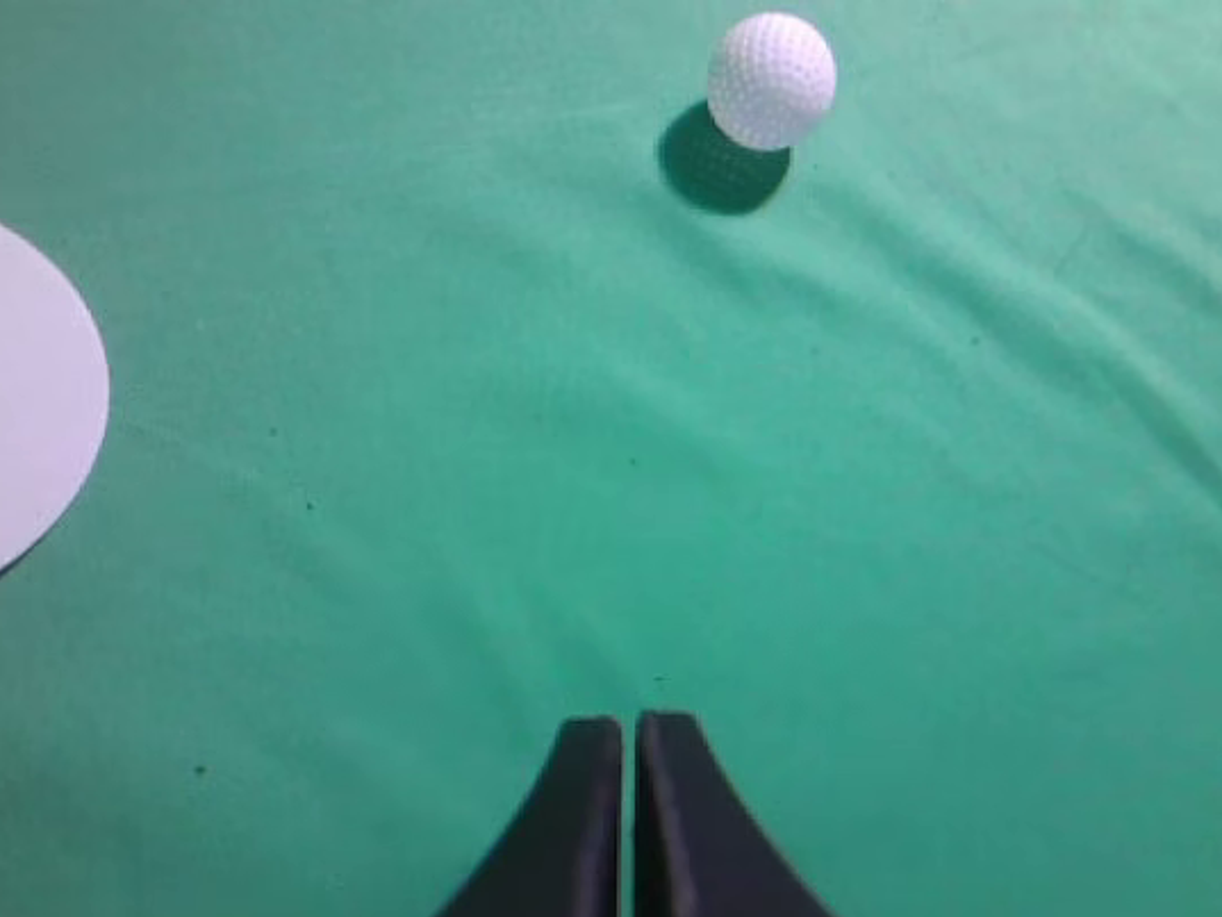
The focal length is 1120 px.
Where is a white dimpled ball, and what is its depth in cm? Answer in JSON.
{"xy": [770, 78], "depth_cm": 33.2}
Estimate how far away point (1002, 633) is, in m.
0.32
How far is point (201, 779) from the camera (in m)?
0.28
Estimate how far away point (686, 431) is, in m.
0.33
